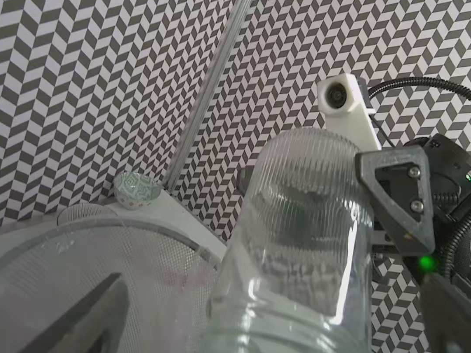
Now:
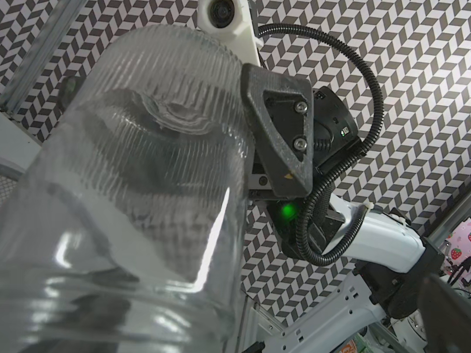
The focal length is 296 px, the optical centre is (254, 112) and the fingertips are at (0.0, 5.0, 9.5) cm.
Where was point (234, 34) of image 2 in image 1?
[348, 111]
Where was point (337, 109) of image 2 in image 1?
[455, 155]
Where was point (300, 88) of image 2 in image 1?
[411, 155]
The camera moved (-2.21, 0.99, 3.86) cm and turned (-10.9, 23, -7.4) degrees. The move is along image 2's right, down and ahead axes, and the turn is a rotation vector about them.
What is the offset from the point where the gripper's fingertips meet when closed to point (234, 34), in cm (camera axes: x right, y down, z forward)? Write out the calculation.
Match in image 1: (348, 111)
Lens distortion: small, but non-square pixels can throw off triangulation
Estimated depth ≈ 21.7 cm
Right of the camera ≈ -1.5 cm
Down from the camera ≈ -5.4 cm
From the fingertips = (right, down, depth) - fingertips = (-1.5, -5.4, 21.7) - (0.0, 5.0, 9.5) = (-1.5, -10.4, 12.2) cm
Between the fingers? no
